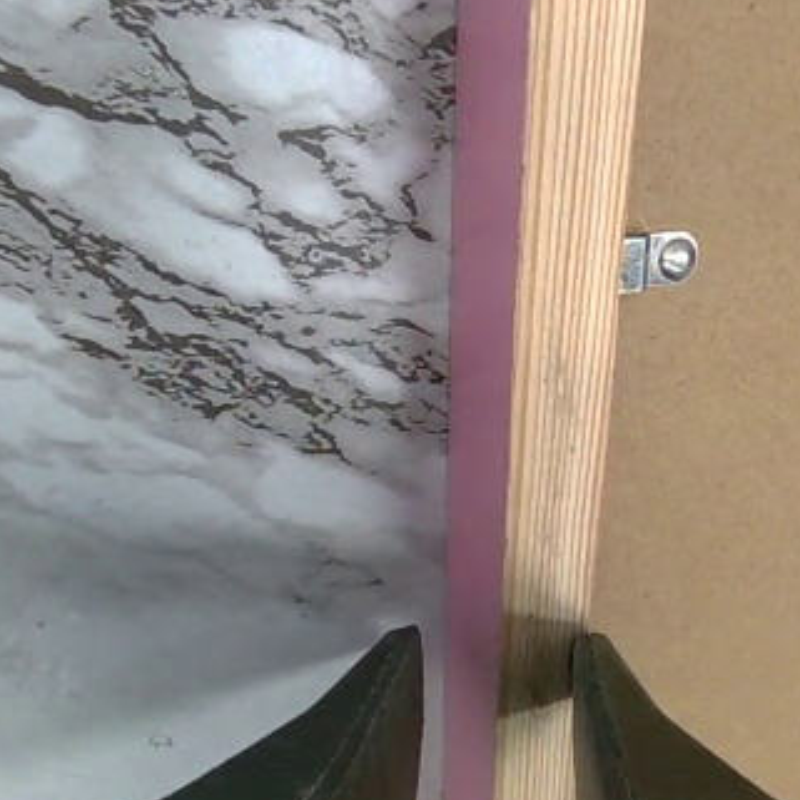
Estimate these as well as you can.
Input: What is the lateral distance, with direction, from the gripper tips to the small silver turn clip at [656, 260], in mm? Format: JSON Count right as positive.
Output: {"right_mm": 24}
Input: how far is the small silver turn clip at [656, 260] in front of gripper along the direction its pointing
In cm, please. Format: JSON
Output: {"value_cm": 4.0}
